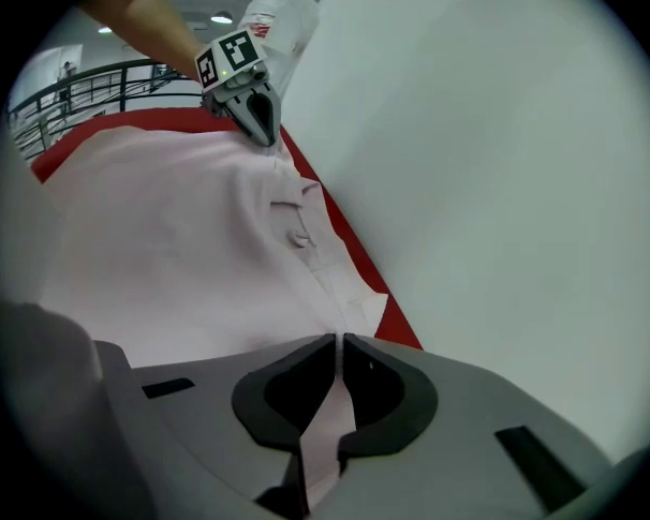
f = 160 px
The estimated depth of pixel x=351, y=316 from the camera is 15.3 cm.
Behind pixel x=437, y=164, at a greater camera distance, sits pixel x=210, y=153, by 6.3 cm.
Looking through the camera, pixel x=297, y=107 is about 40.0 cm away.
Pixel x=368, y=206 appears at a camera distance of 23.0 cm.
